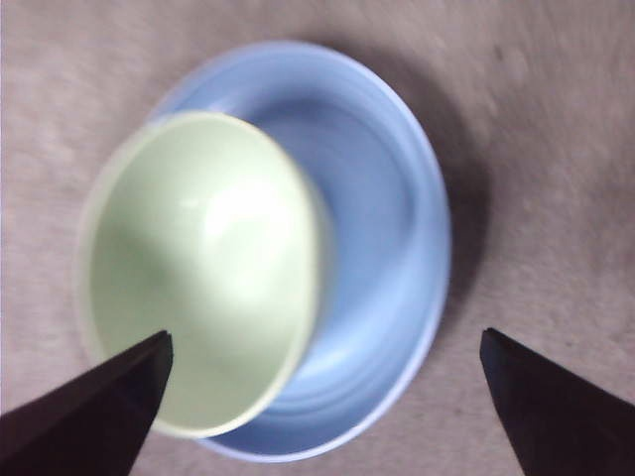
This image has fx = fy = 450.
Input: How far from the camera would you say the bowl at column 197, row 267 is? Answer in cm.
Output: 25.4
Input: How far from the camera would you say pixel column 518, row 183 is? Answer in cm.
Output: 18.7
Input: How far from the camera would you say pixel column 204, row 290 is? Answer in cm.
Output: 25.2
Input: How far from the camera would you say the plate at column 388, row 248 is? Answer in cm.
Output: 21.0
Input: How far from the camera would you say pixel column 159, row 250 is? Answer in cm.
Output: 24.7
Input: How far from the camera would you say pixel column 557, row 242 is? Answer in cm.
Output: 17.9
